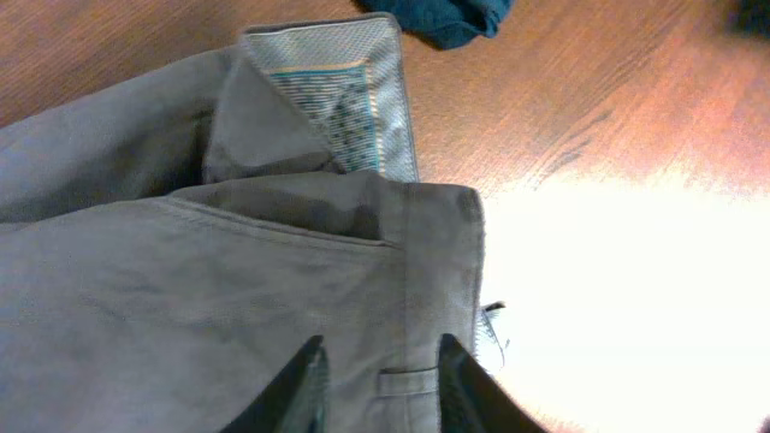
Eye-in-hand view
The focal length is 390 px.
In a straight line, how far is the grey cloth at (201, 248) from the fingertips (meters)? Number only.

0.088

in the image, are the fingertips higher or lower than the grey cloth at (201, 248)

lower

